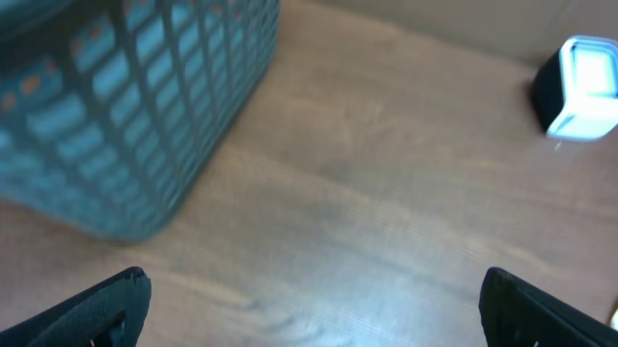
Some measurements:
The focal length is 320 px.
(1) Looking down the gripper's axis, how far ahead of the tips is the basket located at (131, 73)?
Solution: 0.127 m
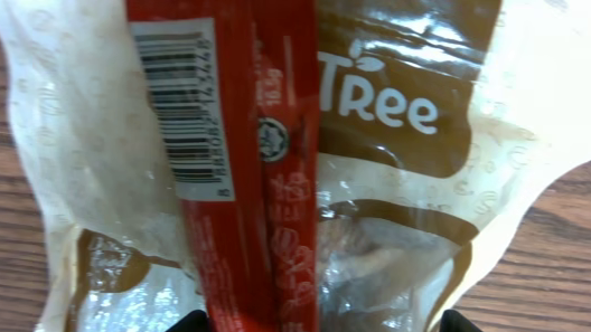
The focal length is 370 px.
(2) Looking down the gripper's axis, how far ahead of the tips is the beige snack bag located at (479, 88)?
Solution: 0.028 m
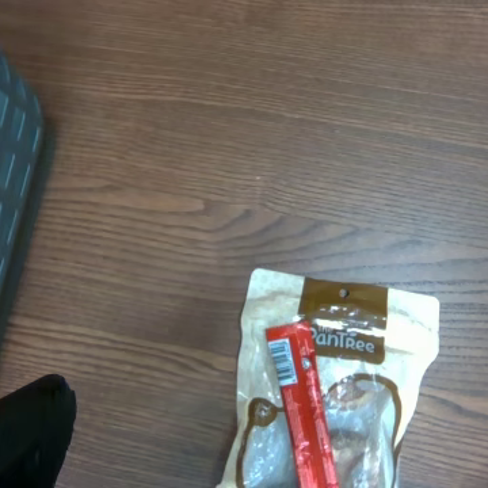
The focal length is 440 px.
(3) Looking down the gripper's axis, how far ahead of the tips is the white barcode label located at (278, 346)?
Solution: 0.190 m
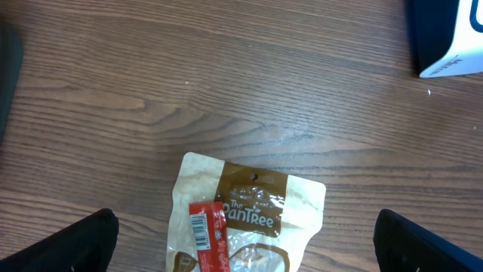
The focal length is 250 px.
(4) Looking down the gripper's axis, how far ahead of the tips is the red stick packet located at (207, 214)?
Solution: 0.104 m
